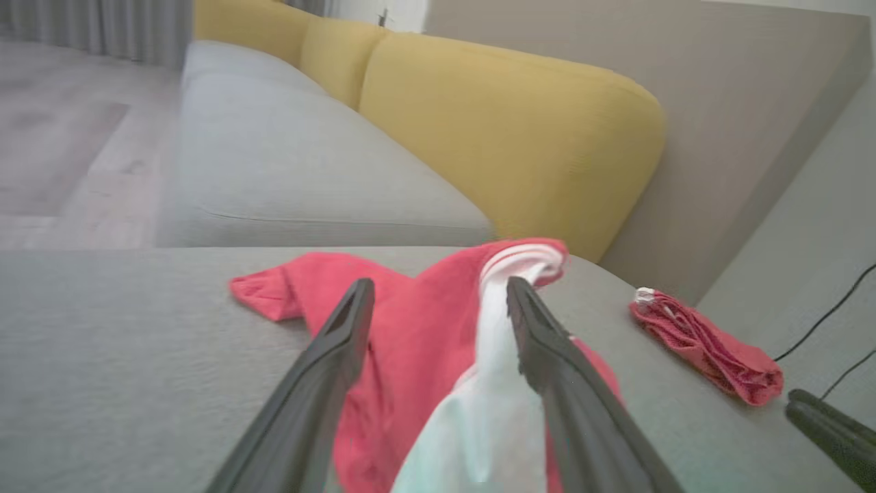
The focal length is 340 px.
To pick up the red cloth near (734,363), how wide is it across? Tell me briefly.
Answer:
Best guess: 0.047m.
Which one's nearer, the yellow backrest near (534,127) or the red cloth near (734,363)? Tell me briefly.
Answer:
The red cloth is the nearer one.
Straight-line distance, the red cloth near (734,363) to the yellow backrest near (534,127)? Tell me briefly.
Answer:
About 0.529m apart.
